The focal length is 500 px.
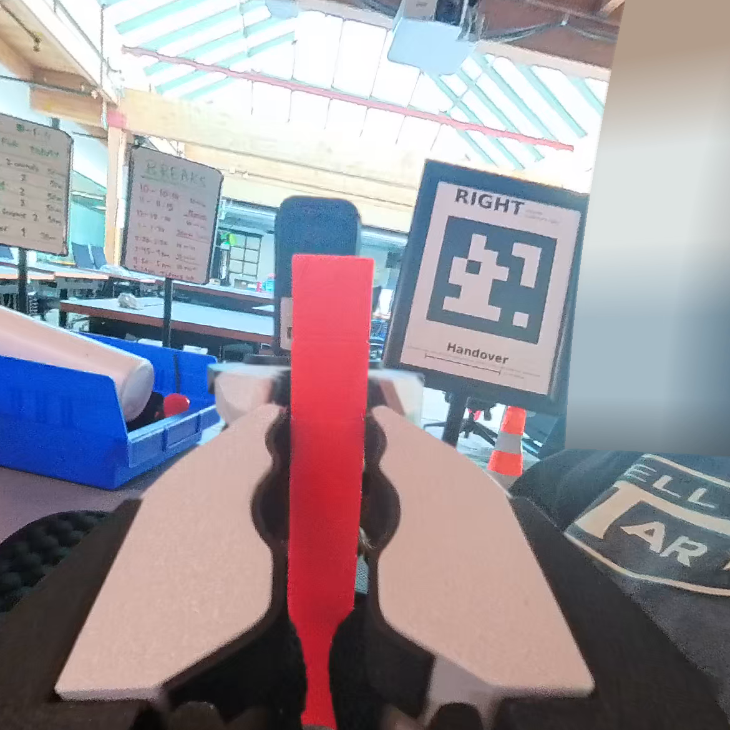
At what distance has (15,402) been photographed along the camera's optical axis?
40.0 centimetres

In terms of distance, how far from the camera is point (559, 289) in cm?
71.4

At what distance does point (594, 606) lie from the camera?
7.0 centimetres

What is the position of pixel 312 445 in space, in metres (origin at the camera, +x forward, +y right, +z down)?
(0.130, -0.014, 0.022)

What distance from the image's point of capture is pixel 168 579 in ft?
0.233

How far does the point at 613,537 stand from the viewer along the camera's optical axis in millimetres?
257

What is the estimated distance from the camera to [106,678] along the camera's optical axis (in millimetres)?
56

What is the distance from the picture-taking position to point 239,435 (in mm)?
109

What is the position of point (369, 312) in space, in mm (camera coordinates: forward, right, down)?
(127, 1, -11)

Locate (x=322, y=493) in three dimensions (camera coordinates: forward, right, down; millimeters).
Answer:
(132, -12, 36)

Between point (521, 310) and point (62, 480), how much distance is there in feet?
1.892

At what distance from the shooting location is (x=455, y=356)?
0.679 m

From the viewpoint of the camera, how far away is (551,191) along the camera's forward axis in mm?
753
